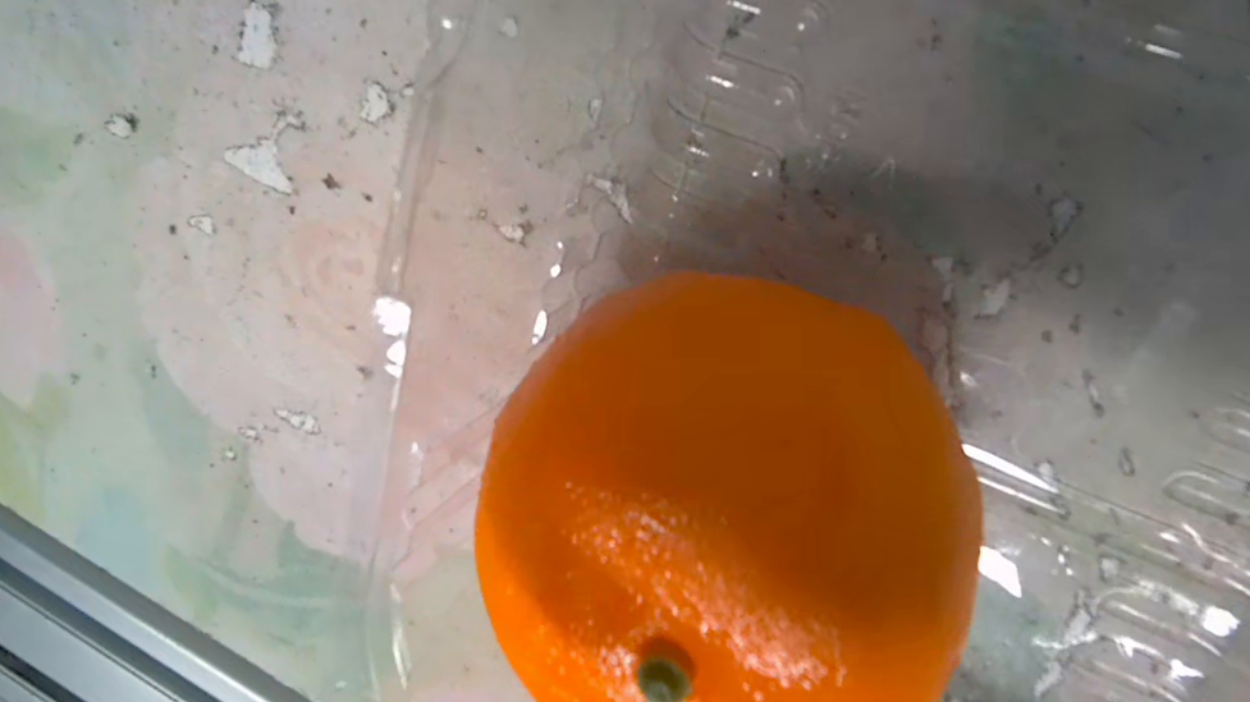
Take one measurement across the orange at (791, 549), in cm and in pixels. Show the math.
Actual span: about 6.9 cm
Endpoints: (478, 505), (975, 576)
Span in pixels = sqrt((975 - 478)^2 + (576 - 505)^2) = 502 px
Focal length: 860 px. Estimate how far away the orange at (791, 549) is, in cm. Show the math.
Distance from the camera = focal length * actual span / span in pixels = 860 * 6.9 / 502 = 11.8 cm
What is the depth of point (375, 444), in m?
0.192
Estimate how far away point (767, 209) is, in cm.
15.3
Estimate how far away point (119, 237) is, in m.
0.197
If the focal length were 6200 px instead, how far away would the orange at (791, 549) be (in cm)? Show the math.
Distance from the camera = focal length * actual span / span in pixels = 6200 * 6.9 / 502 = 85.2 cm
